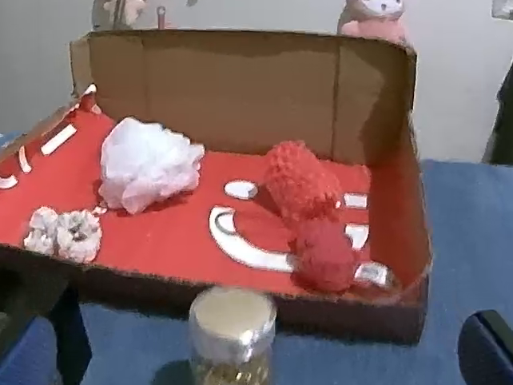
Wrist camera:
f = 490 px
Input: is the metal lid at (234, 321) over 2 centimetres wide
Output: Yes
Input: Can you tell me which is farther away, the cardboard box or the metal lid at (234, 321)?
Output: The cardboard box
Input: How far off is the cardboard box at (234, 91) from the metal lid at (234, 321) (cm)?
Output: 33.8 centimetres
